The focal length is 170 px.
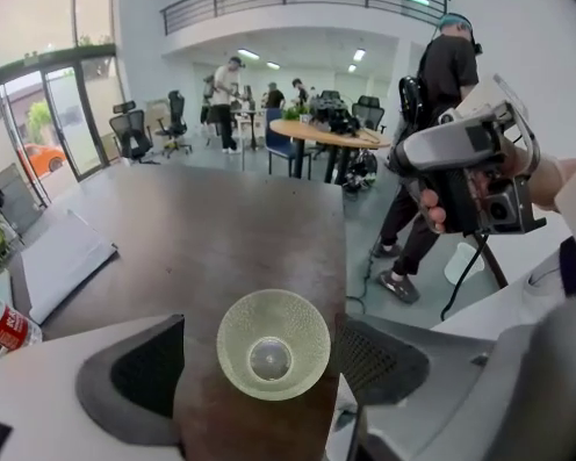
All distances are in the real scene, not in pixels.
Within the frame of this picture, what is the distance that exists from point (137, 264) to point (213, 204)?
0.206 m

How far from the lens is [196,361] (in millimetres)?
154

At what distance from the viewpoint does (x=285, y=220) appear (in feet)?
1.181

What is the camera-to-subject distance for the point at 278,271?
0.264 metres

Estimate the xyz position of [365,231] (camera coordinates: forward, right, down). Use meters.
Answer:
(1.612, 0.727, 0.011)

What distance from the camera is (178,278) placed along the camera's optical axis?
22.9 cm

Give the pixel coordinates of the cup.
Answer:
(273, 346)

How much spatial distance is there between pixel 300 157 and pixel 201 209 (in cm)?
139.9

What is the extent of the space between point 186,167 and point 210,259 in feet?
1.464

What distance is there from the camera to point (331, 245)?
12.48 inches

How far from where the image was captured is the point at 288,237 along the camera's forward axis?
322 millimetres

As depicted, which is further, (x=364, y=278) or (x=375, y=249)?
(x=375, y=249)

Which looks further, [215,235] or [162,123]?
[162,123]

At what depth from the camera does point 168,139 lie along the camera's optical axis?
9.352ft

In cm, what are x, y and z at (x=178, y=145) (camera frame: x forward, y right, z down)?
(294.4, -220.0, -176.5)

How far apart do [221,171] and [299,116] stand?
4.159 feet

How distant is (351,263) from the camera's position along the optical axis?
131.2 centimetres

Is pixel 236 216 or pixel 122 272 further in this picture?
pixel 236 216
